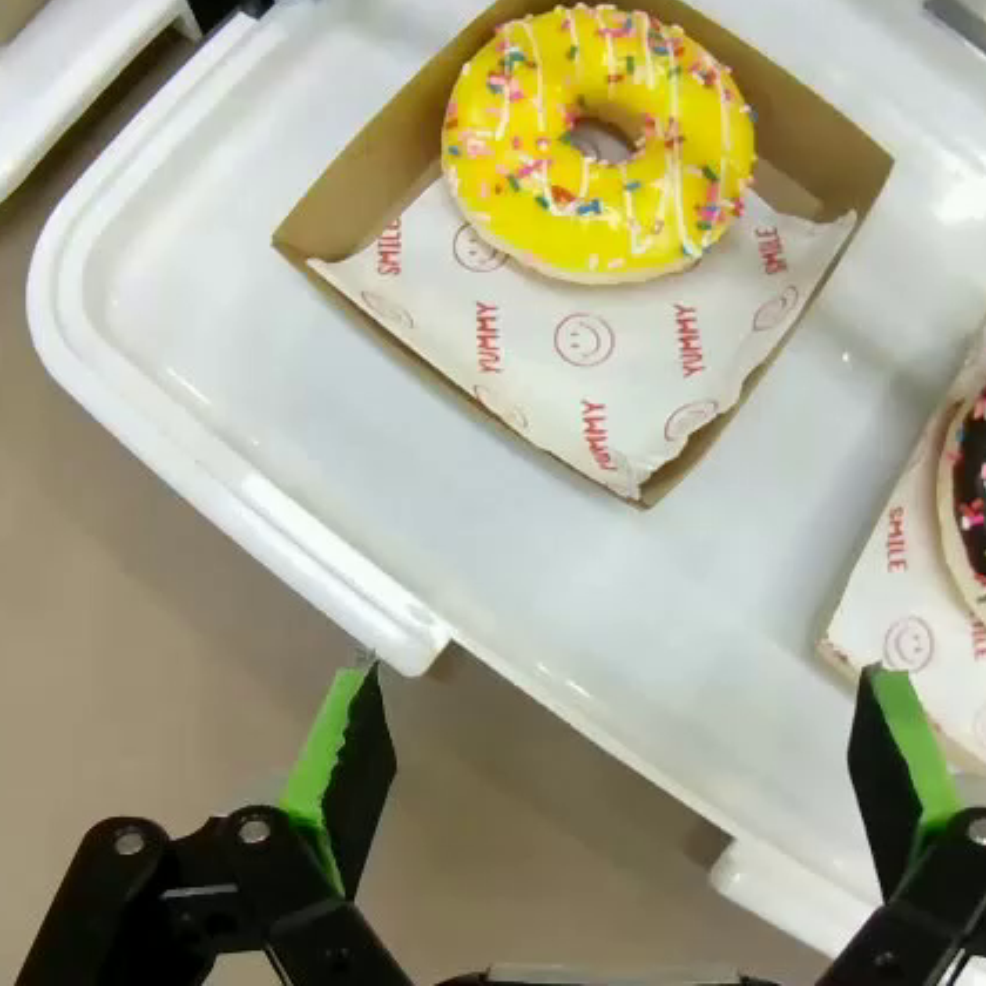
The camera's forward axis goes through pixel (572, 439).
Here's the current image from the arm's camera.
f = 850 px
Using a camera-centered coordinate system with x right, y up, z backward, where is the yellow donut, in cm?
[0.2, 6.1, -22.8]

